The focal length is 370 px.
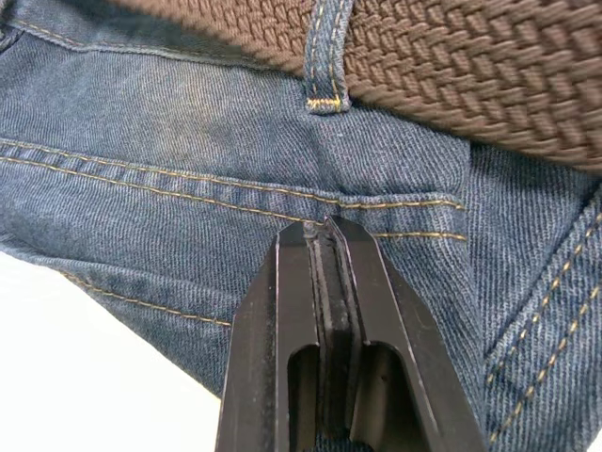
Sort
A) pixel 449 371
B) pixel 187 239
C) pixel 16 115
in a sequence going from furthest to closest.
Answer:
pixel 16 115, pixel 187 239, pixel 449 371

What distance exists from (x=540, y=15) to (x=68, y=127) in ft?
0.493

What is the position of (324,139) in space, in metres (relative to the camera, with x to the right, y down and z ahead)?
(0.006, -0.022, 0.100)

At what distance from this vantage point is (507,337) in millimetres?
79

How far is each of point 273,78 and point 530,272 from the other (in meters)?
0.088

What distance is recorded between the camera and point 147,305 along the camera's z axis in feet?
0.337

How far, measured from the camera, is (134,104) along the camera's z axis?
13.0 centimetres

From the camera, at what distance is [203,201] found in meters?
0.109

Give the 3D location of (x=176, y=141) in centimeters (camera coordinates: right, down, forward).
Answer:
(-4.0, -2.5, 11.9)

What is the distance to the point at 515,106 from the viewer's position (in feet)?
0.262

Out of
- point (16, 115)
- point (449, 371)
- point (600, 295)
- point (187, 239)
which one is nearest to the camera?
point (449, 371)

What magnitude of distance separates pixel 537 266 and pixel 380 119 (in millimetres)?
52

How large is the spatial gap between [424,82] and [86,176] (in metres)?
0.111

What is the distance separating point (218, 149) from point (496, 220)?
79mm

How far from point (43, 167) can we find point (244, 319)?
11.6cm

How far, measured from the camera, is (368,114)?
9.7 centimetres

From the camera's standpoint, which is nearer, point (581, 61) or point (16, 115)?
point (581, 61)

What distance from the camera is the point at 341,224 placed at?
0.290ft

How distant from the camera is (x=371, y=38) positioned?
0.312 ft

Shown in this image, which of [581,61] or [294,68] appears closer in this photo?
[581,61]

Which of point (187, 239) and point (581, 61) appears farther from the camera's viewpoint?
point (187, 239)

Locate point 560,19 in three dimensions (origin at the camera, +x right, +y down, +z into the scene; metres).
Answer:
(0.051, -0.039, 0.072)

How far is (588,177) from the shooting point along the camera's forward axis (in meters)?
0.082
